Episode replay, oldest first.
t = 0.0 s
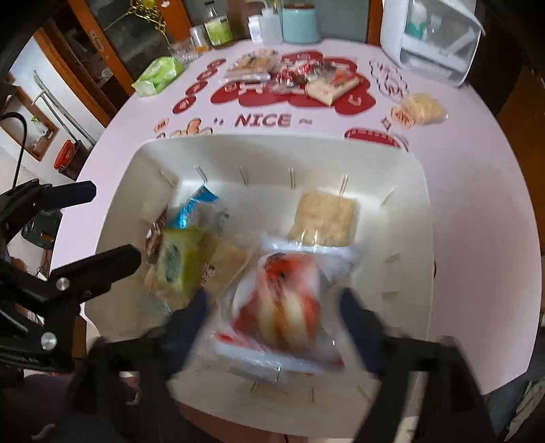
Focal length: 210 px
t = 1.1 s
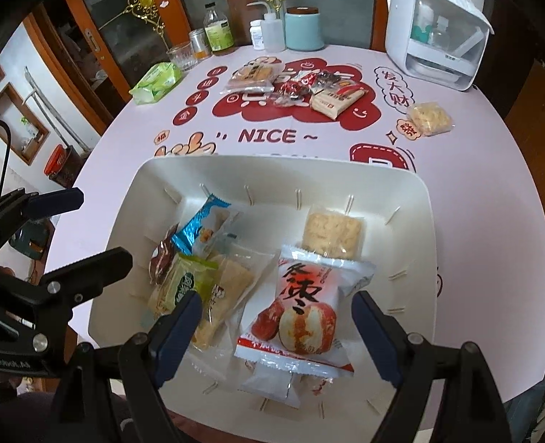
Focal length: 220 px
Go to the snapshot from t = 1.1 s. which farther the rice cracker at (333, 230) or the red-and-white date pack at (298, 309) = The rice cracker
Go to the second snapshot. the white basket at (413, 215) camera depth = 18.8 cm
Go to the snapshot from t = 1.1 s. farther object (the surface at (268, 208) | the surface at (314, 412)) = The surface at (268, 208)
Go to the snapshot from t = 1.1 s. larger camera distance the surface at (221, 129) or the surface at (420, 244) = The surface at (221, 129)
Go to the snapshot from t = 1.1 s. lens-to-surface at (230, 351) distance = 20.7 cm
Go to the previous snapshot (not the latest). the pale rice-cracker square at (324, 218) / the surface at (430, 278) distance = 11.9 cm
